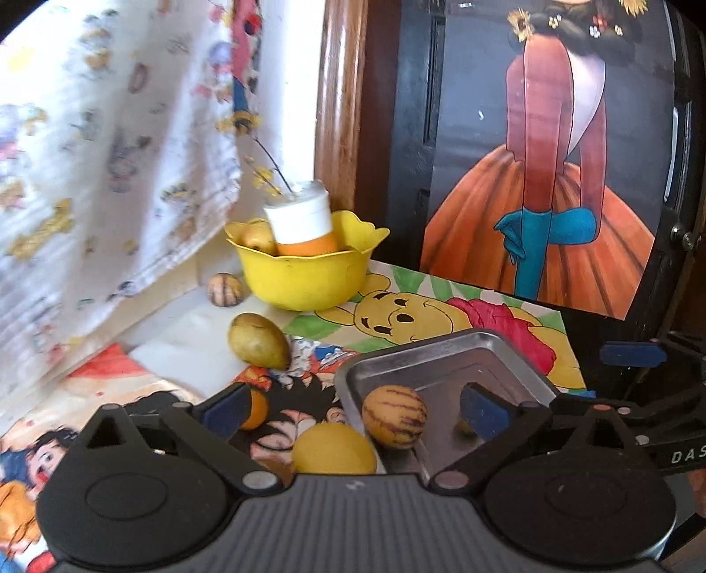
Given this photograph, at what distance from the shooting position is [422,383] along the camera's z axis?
316 mm

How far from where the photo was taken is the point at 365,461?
0.636ft

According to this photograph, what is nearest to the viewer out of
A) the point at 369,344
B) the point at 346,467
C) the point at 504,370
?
the point at 346,467

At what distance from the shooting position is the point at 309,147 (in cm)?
51.1

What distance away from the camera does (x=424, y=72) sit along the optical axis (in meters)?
0.57

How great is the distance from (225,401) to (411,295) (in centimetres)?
40.4

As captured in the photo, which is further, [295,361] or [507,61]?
[507,61]

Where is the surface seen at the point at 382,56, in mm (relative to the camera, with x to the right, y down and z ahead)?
(51, -474, 485)

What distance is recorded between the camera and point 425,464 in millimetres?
236

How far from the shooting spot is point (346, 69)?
423mm

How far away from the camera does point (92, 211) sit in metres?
0.21

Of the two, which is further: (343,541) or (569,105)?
(569,105)

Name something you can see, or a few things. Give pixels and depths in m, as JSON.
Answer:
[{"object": "printed cloth", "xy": [110, 154], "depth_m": 0.220}, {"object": "striped fruit", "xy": [226, 289], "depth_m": 0.419}, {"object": "green-yellow pear", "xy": [258, 340], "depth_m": 0.311}, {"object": "orange-and-white bottle", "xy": [302, 220], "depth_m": 0.381}, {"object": "yellow bowl", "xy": [305, 277], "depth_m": 0.376}, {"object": "striped melon", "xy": [394, 417], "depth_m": 0.228}]

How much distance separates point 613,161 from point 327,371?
0.74 meters

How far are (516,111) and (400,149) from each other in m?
0.28

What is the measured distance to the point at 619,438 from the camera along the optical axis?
0.204ft

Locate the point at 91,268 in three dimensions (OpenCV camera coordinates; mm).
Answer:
(-258, -37, 240)

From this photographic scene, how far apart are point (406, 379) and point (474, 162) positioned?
0.54m
